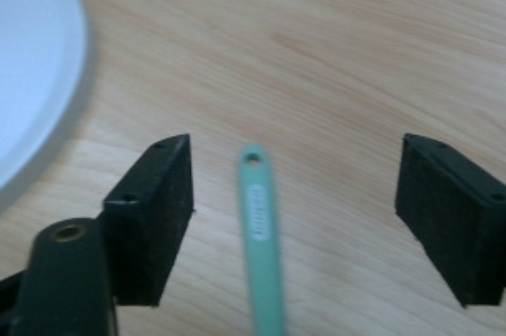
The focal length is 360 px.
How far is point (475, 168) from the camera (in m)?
0.079
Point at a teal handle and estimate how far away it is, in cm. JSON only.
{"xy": [257, 198], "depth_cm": 15.9}
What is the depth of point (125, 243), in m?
0.069
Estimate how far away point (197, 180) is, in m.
0.166
